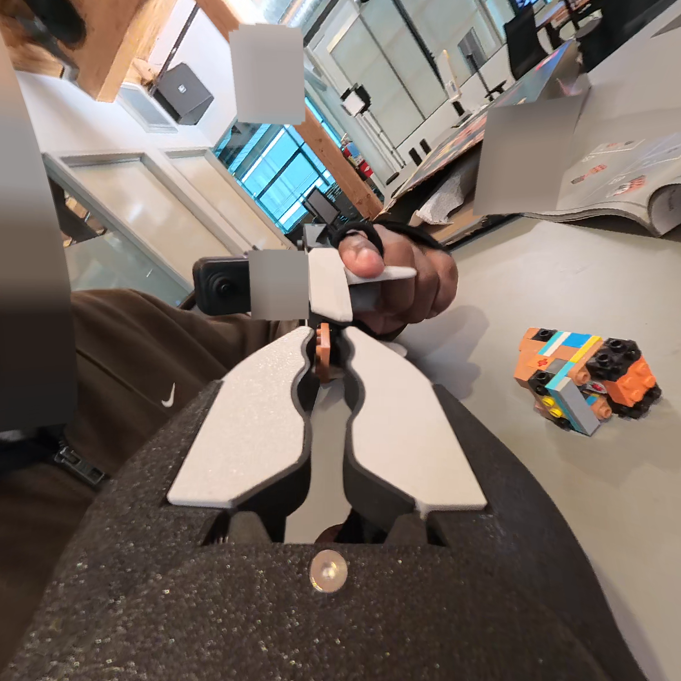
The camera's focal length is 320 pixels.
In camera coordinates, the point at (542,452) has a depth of 16 cm.
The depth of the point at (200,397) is 9 cm.
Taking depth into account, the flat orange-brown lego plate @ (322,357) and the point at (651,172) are 27 cm apart.
